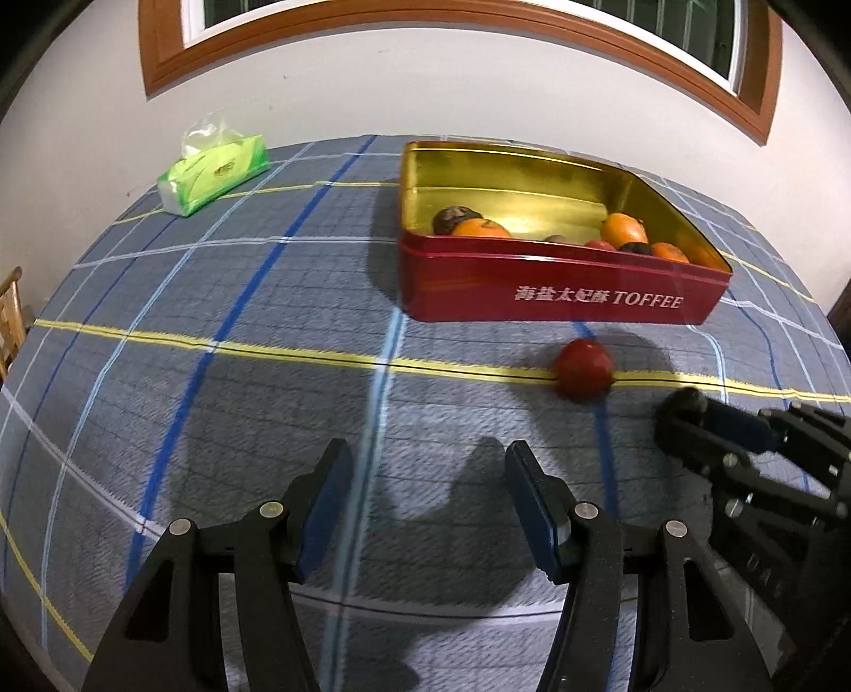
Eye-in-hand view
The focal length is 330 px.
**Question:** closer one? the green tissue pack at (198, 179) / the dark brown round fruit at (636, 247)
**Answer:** dark brown round fruit

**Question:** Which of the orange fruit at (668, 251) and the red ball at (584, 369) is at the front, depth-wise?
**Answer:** red ball

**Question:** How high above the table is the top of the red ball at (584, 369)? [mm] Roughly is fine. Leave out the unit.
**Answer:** 23

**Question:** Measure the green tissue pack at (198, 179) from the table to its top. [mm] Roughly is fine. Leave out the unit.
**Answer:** 56

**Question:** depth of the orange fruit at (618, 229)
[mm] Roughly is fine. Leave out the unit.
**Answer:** 206

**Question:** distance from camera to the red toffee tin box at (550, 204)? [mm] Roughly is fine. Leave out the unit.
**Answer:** 276

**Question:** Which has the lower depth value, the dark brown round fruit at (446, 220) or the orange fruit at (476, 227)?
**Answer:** orange fruit

